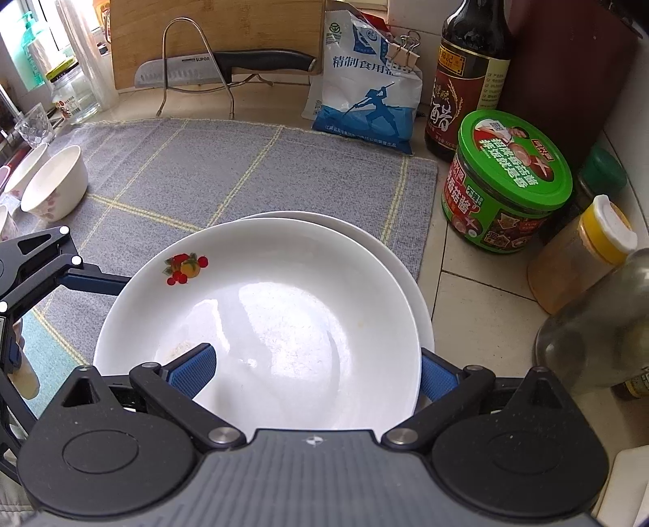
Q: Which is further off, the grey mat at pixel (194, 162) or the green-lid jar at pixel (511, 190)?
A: The grey mat
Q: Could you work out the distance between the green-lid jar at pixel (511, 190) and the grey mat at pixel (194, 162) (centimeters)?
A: 30.7 cm
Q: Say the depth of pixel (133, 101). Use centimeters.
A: 42.8 cm
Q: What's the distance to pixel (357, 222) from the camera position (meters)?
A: 0.246 m
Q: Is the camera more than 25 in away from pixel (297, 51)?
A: No
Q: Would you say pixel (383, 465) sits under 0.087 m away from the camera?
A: Yes
